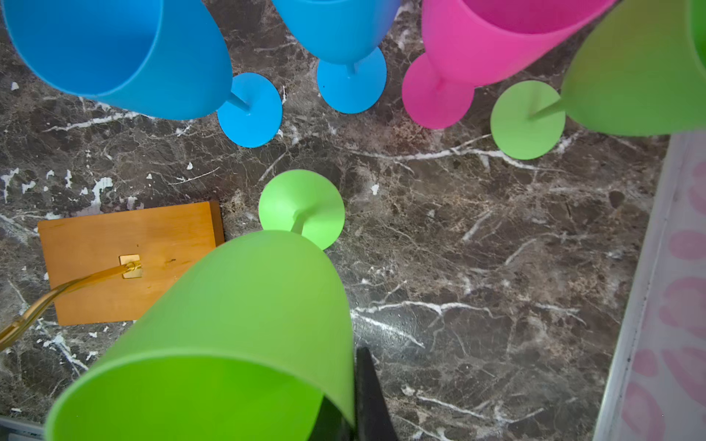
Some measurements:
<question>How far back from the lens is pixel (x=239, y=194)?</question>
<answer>28.8 cm</answer>
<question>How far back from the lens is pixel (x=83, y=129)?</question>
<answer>29.3 cm</answer>
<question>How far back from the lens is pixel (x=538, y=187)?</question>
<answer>26.6 cm</answer>
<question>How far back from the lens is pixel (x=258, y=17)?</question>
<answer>26.7 cm</answer>
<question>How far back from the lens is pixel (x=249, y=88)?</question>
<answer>27.1 cm</answer>
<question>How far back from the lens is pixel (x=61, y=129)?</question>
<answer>29.4 cm</answer>
